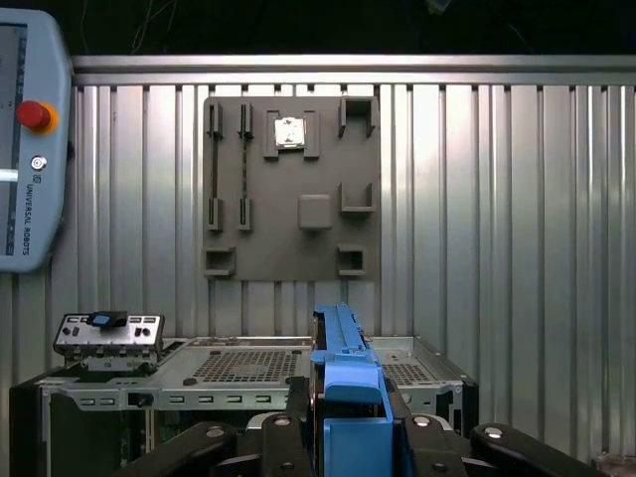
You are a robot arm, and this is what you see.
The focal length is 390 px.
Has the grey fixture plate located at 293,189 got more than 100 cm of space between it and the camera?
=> No.
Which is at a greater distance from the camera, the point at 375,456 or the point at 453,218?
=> The point at 453,218.
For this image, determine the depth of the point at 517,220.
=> 47.0 cm.
